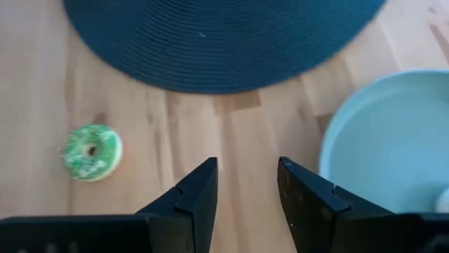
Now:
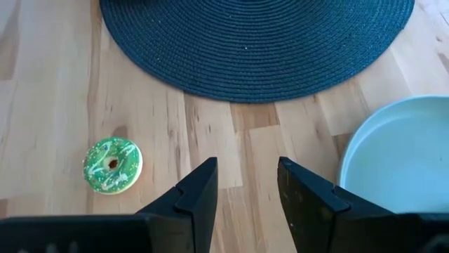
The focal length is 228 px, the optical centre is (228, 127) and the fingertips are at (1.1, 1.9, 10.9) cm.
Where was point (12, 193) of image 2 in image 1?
out of view
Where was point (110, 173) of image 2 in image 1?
[88, 160]
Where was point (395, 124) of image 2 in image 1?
[381, 101]
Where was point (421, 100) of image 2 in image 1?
[409, 76]
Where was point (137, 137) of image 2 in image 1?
[116, 123]
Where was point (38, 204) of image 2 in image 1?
[20, 194]
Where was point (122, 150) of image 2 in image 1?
[99, 137]
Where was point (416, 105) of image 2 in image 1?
[404, 80]
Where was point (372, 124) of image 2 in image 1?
[356, 102]
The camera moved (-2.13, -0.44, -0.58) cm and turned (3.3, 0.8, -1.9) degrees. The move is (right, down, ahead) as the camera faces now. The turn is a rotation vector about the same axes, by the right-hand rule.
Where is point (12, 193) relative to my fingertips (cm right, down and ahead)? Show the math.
In image 1: out of view, so can't triangulate
Estimated depth ≈ 20.9 cm
Right of the camera ≈ -20.1 cm
Down from the camera ≈ 6.1 cm
Offset = (right, down, depth) − fingertips = (-20.1, 6.1, 20.9) − (1.1, 1.9, 10.9) = (-21.2, 4.2, 10.0) cm
If I closed now, would that point be between the fingertips? no
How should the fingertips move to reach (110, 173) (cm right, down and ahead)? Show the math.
In image 1: (88, 160)
Lens distortion: small
With the camera's turn undone = (88, 160) rotated by (-3.3, -0.8, 1.9) degrees = (81, 169)
Parallax in x = 81 − 110 = -29 px
Pixels from centre = 81 − 228 = -147 px
Depth = (focal length × move right − pixels from centre × move ahead) / parallax = (228 × (-2.13) − (-147) × (-0.58)) / (-29) = (-485.64 − 85.26) / (-29) = -570.9 / (-29) = 19.7 cm
Right of the camera = (x − centre x) × depth / focal length = (110 − 228) × 19.7 / 228 = -10.2 cm
Down from the camera = (y − centre y) × depth / focal length = (173 − 127) × 19.7 / 228 = 4.0 cm
Offset = (right, down, depth) − fingertips = (-10.2, 4.0, 19.7) − (1.1, 1.9, 10.9) = (-11.3, 2.1, 8.8) cm
If I closed now, would that point be between the fingertips? no
